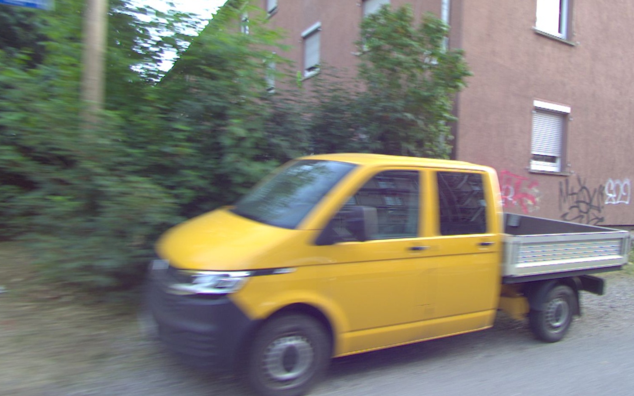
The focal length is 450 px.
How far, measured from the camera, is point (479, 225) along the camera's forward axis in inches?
172

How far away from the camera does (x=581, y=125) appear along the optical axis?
994cm

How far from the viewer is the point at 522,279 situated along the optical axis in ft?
16.4

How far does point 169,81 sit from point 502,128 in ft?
20.0

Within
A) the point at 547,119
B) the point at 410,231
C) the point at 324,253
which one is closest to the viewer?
the point at 324,253

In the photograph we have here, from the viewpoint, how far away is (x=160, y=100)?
298 inches

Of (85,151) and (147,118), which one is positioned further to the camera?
(147,118)

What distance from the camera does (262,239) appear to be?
337 cm

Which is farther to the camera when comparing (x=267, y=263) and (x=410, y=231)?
(x=410, y=231)

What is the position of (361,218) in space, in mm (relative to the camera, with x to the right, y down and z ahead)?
(343, 150, 3407)

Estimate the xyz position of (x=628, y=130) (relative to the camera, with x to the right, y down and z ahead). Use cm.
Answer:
(793, -165, 1096)

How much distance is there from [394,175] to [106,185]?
3242 mm

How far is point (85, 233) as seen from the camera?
200 inches

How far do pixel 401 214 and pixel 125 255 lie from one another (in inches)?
114

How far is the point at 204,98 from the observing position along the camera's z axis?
6.08 m

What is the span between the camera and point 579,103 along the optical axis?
9.86m

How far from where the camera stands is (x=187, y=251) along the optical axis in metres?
3.47

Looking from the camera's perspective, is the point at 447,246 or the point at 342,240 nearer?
the point at 342,240

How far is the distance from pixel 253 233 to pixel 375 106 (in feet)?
12.5

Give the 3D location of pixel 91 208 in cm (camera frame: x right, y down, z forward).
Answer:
(-265, 12, 554)

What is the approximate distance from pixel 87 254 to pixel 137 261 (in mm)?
1190

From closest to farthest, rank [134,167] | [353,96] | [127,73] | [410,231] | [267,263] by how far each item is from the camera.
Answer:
1. [267,263]
2. [410,231]
3. [134,167]
4. [127,73]
5. [353,96]

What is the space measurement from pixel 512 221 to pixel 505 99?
2.98m
